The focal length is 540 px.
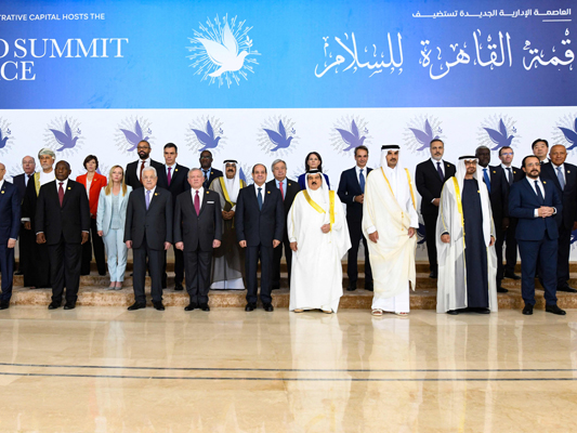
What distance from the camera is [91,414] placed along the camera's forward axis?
2460 mm

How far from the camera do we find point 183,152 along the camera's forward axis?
728cm

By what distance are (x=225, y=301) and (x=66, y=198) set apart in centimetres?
183

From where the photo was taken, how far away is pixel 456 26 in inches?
291

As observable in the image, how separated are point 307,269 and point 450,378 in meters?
2.17

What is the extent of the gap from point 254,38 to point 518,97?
144 inches

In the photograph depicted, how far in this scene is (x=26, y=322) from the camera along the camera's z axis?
448 centimetres

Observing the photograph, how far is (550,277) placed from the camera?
4.98 meters

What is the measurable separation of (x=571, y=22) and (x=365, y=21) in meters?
2.73

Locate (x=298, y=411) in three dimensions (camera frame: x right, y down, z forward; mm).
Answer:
(45, 918, 2517)

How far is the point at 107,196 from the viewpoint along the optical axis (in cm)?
546

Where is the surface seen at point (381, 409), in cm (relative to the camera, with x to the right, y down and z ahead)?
(44, 92, 256)

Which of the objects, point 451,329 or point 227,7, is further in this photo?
point 227,7

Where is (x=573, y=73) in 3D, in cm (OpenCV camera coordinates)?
(380, -192, 732)

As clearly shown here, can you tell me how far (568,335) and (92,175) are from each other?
4874 millimetres

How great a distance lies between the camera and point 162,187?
5596 mm

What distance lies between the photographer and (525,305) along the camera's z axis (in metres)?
4.98

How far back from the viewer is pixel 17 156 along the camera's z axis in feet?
23.7

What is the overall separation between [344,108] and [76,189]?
3.79 metres

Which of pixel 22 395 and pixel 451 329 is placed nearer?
pixel 22 395

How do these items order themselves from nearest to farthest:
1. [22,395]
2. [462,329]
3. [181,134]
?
[22,395] < [462,329] < [181,134]

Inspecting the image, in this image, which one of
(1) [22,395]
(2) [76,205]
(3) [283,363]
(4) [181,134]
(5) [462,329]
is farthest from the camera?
(4) [181,134]

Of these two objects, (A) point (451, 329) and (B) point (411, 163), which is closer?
(A) point (451, 329)
